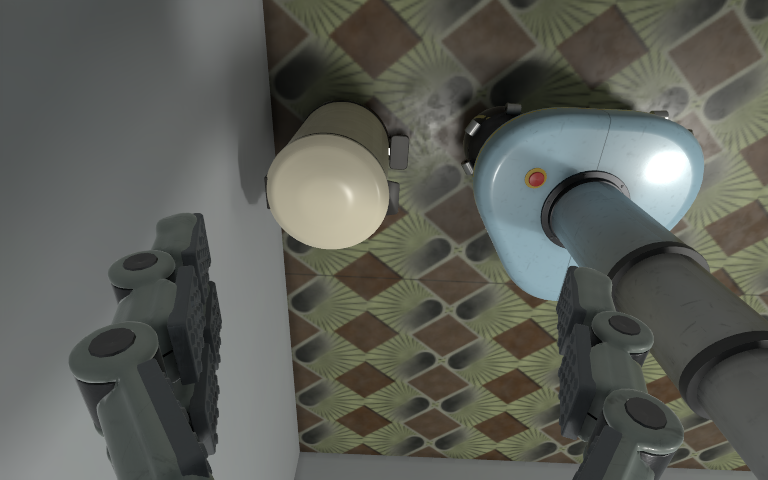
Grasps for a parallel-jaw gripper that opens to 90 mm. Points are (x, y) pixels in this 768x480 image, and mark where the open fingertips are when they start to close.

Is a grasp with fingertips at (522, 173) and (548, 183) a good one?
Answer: Yes

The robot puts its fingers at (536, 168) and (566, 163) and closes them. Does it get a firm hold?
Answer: No

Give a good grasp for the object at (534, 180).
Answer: [[524, 186], [546, 170]]

